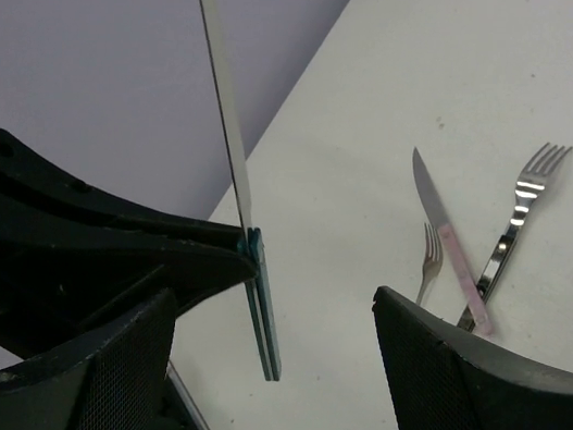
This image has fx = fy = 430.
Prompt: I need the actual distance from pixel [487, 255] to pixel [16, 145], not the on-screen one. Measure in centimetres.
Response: Roughly 37.2cm.

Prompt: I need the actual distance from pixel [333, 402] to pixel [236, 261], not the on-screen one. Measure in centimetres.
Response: Roughly 31.2cm.

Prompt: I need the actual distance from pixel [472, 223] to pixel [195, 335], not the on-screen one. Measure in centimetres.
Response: Roughly 40.4cm.

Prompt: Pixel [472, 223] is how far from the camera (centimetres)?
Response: Estimated at 41.4cm.

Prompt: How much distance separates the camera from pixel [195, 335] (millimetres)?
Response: I'd say 609mm.

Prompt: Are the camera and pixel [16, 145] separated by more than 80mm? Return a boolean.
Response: true

